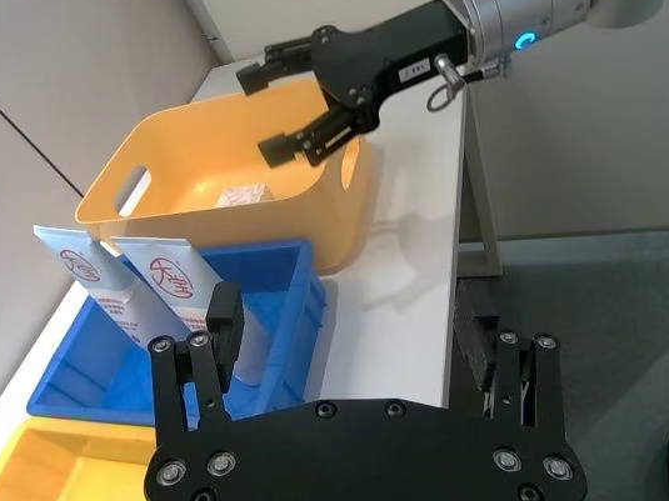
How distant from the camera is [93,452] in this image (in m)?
0.427

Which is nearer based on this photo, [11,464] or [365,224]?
[11,464]

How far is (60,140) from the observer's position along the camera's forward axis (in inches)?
24.26

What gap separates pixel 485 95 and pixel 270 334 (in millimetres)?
659

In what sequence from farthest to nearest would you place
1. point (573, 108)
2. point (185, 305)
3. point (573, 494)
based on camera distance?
point (573, 108) > point (185, 305) > point (573, 494)

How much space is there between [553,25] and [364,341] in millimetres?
291

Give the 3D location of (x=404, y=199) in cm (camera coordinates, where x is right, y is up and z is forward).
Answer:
(8.0, 5.9, 56.4)

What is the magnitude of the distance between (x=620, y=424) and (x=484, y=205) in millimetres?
514

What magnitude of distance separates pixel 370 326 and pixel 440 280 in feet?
0.266

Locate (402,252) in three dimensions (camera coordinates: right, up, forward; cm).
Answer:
(7.0, -0.3, 51.0)

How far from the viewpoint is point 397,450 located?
11.0 cm

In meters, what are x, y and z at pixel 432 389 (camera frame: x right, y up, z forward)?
(0.080, -0.114, 0.406)

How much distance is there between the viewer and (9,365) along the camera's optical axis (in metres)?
0.562

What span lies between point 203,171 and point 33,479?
0.369 meters

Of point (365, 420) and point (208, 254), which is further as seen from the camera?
point (208, 254)

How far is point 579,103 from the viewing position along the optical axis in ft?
2.929

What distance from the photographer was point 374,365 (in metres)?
0.435

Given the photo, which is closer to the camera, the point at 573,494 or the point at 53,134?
the point at 573,494

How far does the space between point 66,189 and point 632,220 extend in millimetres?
1125

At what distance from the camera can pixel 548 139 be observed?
96.6cm

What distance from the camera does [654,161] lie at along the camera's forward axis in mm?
973

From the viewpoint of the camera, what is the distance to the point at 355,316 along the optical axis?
1.556 feet

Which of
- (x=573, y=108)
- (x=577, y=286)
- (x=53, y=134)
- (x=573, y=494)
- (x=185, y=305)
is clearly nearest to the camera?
(x=573, y=494)
